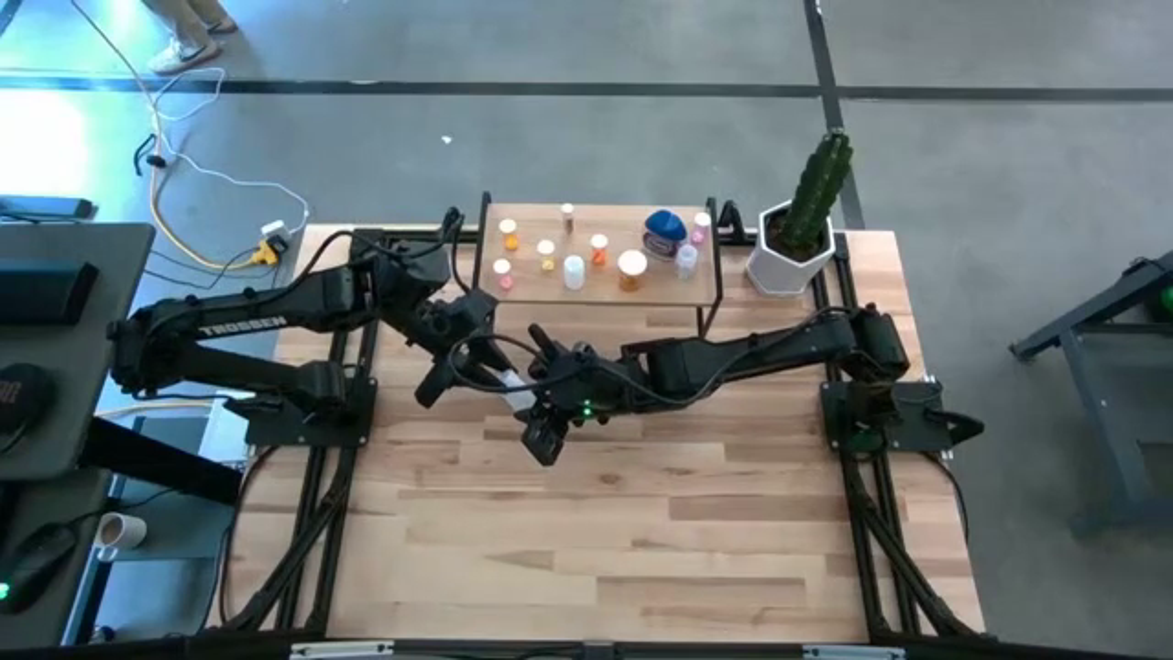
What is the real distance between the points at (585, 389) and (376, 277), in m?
0.298
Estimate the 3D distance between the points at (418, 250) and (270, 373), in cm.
33.2
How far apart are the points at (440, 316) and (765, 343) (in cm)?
40.2
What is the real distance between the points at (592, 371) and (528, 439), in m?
0.135
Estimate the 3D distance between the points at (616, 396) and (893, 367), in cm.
32.5
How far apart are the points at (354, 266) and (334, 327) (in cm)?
8.0
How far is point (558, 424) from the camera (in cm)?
74.2
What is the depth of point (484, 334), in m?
0.799
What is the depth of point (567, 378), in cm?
64.8
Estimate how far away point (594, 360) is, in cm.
63.2
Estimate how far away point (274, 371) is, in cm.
84.6
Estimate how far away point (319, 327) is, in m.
0.709
